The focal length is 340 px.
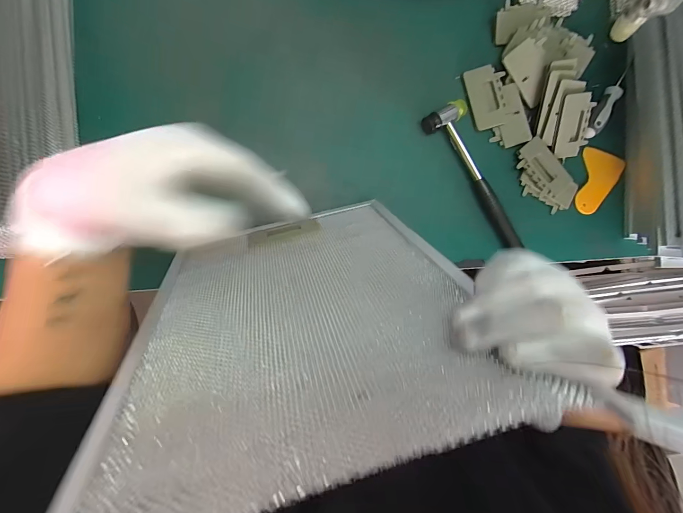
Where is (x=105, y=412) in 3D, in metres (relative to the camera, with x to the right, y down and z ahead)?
(-0.134, 0.088, 0.193)

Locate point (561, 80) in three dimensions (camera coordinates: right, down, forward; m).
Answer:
(0.298, -0.238, 0.460)

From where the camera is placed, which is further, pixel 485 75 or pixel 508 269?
pixel 485 75

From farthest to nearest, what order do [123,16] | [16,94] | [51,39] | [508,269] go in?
1. [123,16]
2. [51,39]
3. [16,94]
4. [508,269]

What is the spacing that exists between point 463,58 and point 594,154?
0.237 m

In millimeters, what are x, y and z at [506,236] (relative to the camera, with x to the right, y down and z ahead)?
(231, -28, 474)

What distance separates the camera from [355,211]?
1.420ft

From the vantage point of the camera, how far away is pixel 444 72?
480 millimetres

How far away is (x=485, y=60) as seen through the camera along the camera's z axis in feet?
1.584

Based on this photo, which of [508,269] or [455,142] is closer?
[508,269]

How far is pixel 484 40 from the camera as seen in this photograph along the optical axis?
485 mm

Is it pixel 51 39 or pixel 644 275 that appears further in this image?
pixel 644 275

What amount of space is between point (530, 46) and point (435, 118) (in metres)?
0.161

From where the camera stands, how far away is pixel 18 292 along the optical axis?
9.59 inches

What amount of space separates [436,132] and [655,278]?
0.624 m

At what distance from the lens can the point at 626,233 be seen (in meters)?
0.515

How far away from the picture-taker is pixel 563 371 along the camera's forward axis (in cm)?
17.0

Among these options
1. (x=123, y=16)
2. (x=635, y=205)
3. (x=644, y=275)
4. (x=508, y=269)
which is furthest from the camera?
(x=644, y=275)

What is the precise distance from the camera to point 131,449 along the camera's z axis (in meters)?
0.183

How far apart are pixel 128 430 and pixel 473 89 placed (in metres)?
0.537

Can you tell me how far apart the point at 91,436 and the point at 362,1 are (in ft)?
1.889

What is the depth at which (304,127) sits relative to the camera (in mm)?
447

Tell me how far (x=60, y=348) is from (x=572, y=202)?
0.625m
